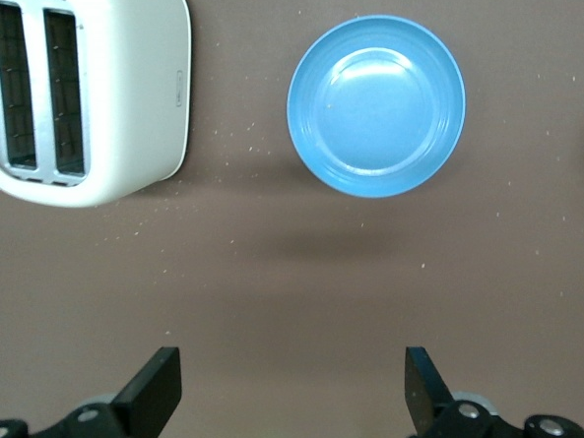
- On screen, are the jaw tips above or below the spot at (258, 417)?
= above
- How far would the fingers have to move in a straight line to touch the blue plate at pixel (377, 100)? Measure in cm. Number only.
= 34.4
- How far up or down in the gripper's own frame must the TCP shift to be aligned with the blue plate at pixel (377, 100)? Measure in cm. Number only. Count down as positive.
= -16.5
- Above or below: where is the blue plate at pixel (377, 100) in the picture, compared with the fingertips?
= above
